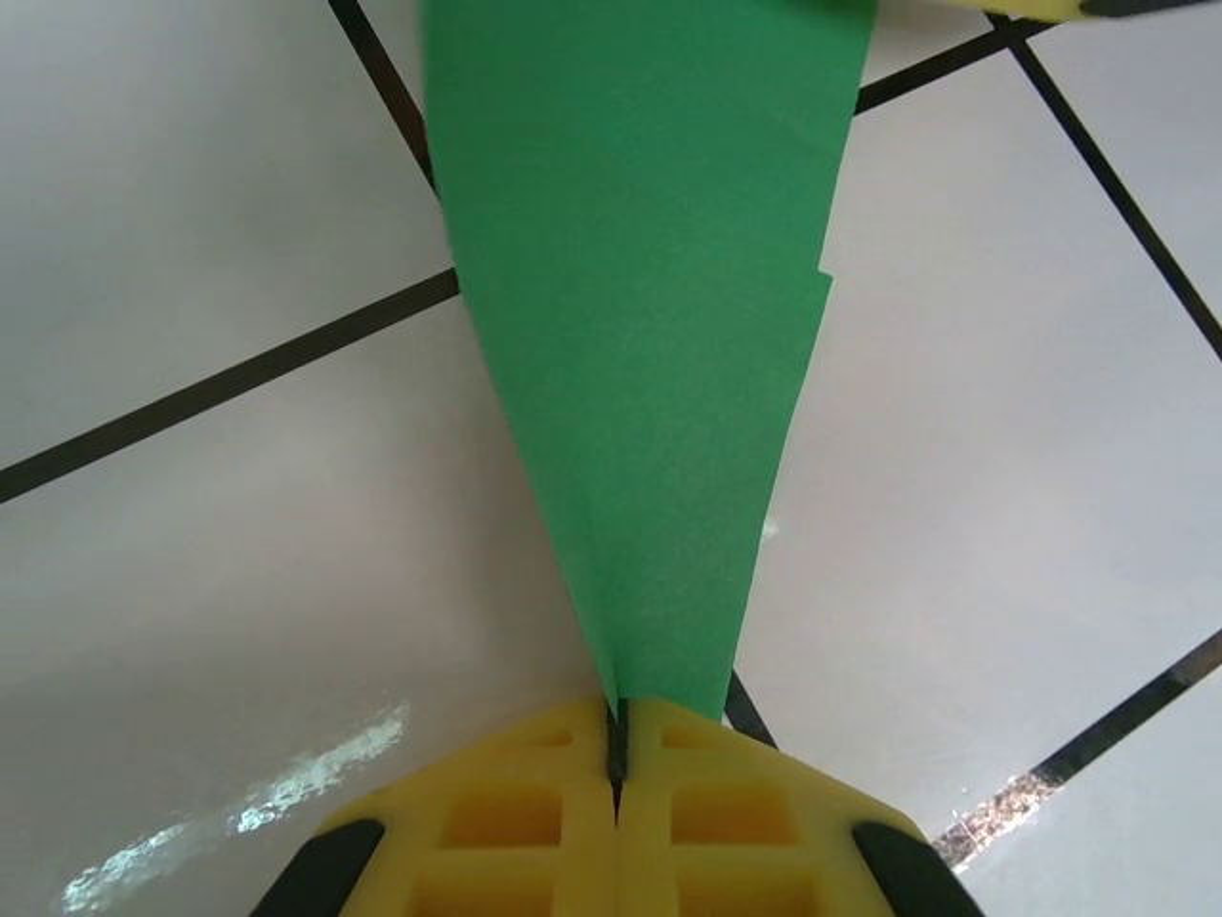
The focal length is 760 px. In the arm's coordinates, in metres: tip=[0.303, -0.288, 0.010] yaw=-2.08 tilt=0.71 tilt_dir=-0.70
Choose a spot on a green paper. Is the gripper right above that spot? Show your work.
Green paper: pixel (638, 151)
Going straight down, the gripper lands at: (614, 734)
Gap right in the image ≈ 0.002 m
Gap up in the image ≈ 0.082 m
Image right, in the arm's axes = (cos(yaw), sin(yaw)) = (cos(-2.08), sin(-2.08)) = (-0.487, -0.873)
Image up, in the arm's axes = (-sin(yaw), cos(yaw)) = (0.873, -0.487)
Move = gap right × image right + gap up × image up = 0.002 × (-0.487, -0.873) + 0.082 × (0.873, -0.487) = (0.071, -0.042) m
New position = tip + move = (0.303, -0.288) + (0.071, -0.042) = (0.374, -0.330) m
Distance to move = √(0.071² + (-0.042)²) = 0.082 m
Lined up (within 0.02 m)? 0.082 ≥ 0.02, so no
